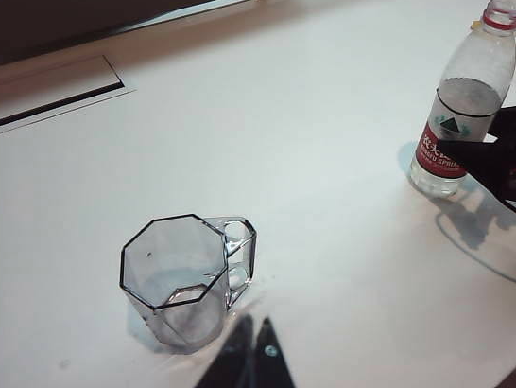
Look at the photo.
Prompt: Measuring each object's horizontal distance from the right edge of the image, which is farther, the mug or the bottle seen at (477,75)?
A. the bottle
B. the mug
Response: B.

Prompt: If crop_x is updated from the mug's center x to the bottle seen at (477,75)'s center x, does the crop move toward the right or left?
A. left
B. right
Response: B.

